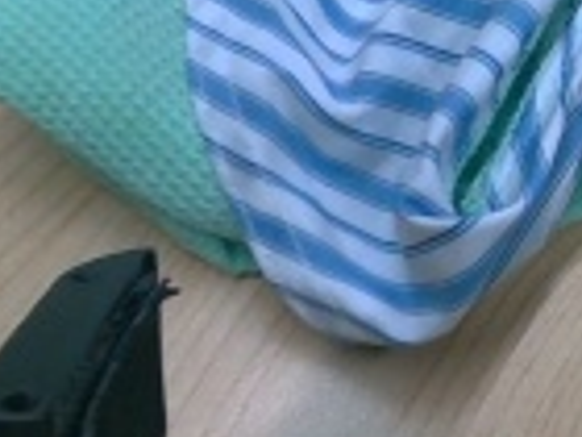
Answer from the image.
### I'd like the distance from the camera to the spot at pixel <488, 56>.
roughly 139 millimetres

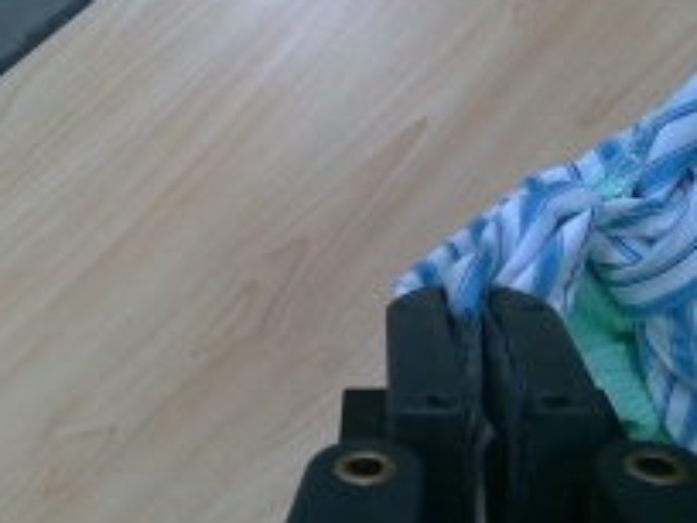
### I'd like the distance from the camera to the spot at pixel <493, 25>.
roughly 324 millimetres

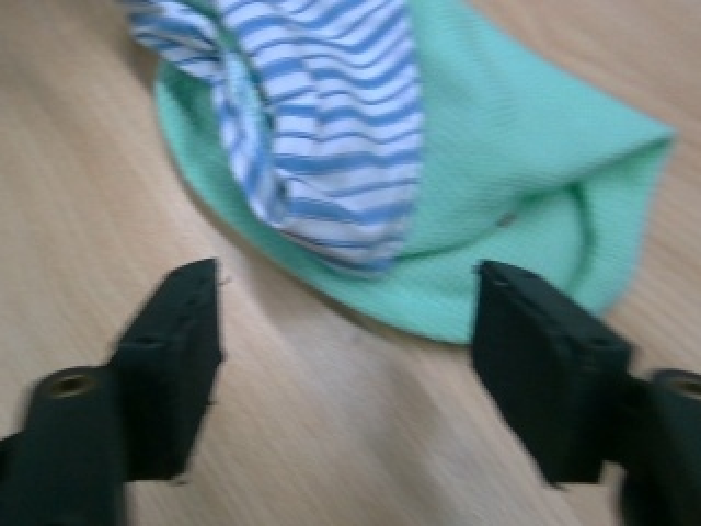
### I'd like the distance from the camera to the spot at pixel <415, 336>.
roughly 140 millimetres

